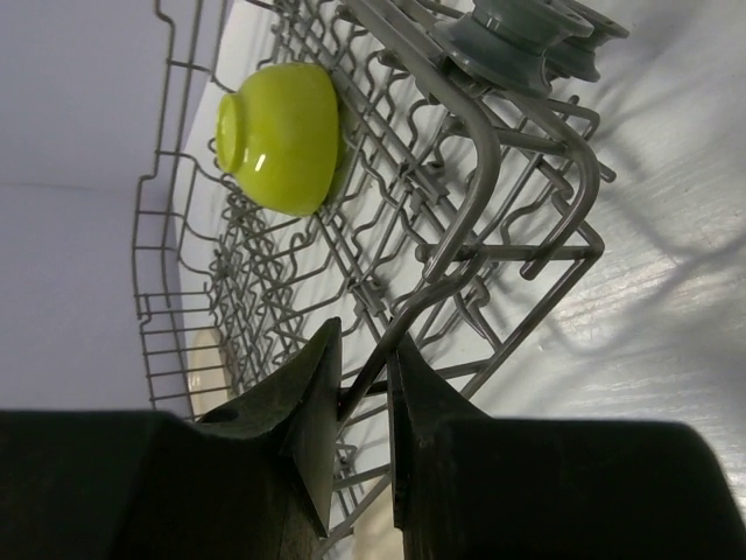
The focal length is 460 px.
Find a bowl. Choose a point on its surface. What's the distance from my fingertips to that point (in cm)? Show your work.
Where the fingertips would meet: at (366, 334), depth ≈ 14.9 cm
Bowl: at (278, 125), depth ≈ 29.0 cm
Forward = object depth - fingertip depth = 29.0 - 14.9 = 14.1 cm
Right of the fingertips ≈ -6.1 cm
Down from the fingertips ≈ -11.5 cm
Total distance = √(forward² + right² + down²) = √(14.1² + (-6.1)² + (-11.5)²) = 19.2 cm
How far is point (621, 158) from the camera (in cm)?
15.5
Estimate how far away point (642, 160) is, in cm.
14.9
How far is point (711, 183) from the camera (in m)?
0.133
